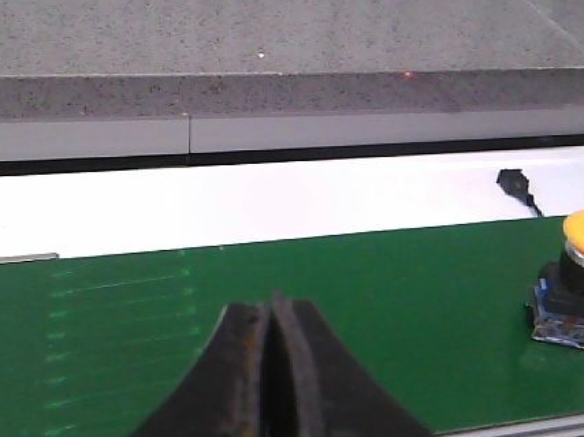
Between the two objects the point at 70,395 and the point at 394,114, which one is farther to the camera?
the point at 394,114

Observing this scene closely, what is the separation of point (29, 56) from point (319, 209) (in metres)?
0.27

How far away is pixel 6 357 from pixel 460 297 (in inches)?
10.05

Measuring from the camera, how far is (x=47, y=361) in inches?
13.56

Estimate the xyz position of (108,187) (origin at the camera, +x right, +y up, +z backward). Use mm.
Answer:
(-155, 26, -561)

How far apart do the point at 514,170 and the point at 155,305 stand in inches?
15.03

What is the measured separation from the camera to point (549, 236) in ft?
1.49

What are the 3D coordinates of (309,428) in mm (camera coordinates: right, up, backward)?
(2, -24, -77)

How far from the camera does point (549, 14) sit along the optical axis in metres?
0.70

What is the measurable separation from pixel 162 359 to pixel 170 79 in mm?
260

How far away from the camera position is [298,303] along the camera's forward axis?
11.6 centimetres

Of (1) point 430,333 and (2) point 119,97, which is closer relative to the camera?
(1) point 430,333

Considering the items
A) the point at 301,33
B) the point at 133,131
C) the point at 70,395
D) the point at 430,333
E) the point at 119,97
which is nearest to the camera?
the point at 70,395

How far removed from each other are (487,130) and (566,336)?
0.32m

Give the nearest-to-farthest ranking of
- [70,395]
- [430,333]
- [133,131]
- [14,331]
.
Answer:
[70,395] → [14,331] → [430,333] → [133,131]

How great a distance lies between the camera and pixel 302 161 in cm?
62.1

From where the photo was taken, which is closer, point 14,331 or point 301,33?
point 14,331

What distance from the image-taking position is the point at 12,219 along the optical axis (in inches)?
20.46

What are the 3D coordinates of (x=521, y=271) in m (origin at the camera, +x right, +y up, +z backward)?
(0.143, -0.032, -0.427)

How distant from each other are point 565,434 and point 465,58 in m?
0.36

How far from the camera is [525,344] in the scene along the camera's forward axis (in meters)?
0.38

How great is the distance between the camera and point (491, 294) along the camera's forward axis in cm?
40.9

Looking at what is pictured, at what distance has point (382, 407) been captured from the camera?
0.259 feet
